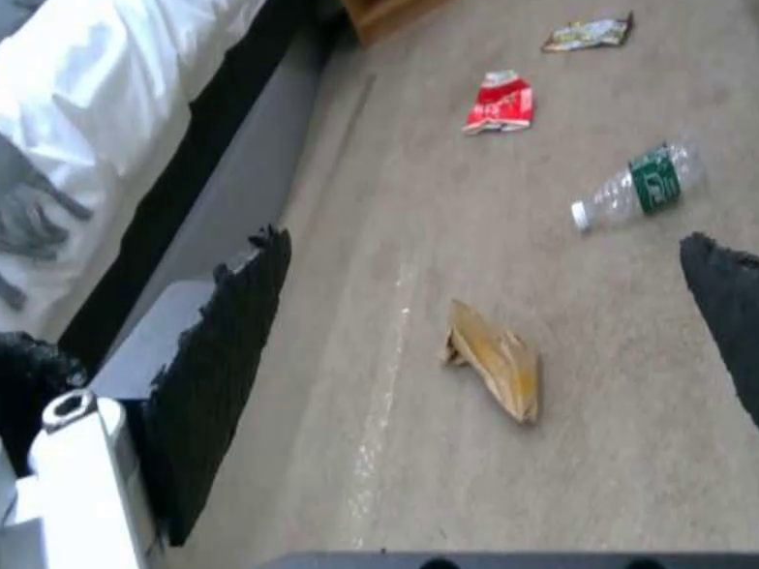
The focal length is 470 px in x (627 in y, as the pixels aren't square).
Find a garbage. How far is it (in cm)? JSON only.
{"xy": [499, 354], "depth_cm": 61.1}
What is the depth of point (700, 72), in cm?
78.1
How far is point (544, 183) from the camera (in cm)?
82.1
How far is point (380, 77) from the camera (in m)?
1.46
